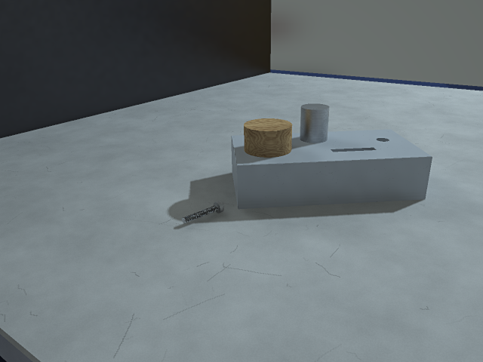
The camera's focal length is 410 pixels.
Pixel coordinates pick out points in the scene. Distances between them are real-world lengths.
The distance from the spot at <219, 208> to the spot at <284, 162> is 7.8 centimetres.
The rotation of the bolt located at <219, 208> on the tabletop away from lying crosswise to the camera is 41 deg.
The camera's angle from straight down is 67 deg.
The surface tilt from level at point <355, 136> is 0 deg.
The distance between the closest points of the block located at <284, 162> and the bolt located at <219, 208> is 1.5 centimetres.
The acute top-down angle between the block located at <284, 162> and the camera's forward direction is 86 deg.
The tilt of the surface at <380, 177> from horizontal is 90 deg.
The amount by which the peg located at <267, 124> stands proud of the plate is 2.8 centimetres.
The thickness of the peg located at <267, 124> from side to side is 5.0 centimetres.
